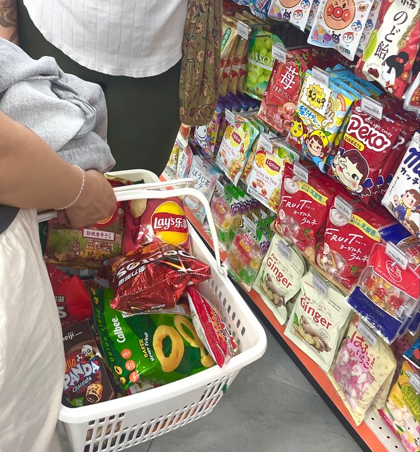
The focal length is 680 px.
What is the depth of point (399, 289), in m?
1.13
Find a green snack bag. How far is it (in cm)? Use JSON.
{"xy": [148, 343], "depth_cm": 110.8}
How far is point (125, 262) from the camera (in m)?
1.15
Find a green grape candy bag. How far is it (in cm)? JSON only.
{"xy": [259, 63], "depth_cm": 145.3}
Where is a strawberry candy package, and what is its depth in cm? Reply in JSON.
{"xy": [361, 368], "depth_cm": 128.9}
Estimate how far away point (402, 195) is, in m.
1.10
